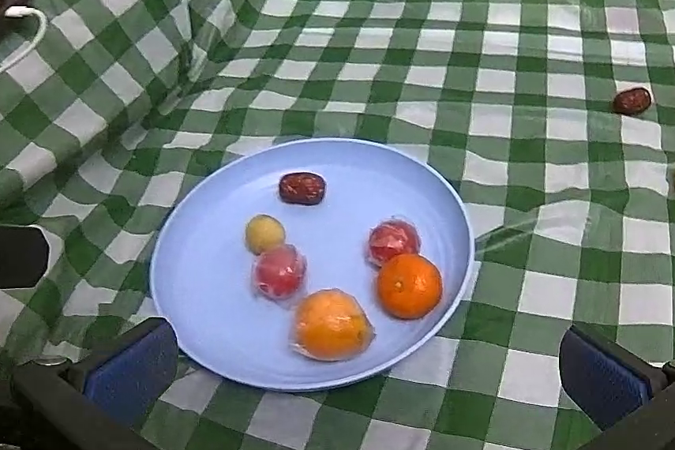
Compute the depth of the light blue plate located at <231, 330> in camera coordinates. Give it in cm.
33.3cm
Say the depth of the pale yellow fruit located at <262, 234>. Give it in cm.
36.6cm
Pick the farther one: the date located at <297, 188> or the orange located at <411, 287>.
the date
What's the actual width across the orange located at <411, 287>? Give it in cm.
3.6cm
